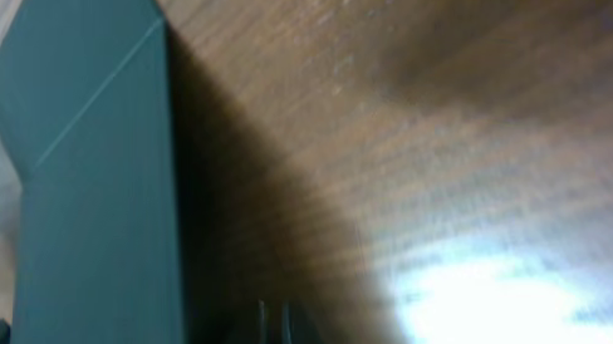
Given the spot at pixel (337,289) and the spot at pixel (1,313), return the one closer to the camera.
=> spot at pixel (337,289)
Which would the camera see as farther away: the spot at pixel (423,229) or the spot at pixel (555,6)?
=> spot at pixel (423,229)
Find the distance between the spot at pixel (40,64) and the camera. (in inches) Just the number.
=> 9.0
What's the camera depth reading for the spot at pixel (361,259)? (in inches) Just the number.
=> 6.1
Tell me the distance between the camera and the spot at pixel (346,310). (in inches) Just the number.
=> 6.4
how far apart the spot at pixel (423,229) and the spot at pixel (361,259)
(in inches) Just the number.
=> 1.1
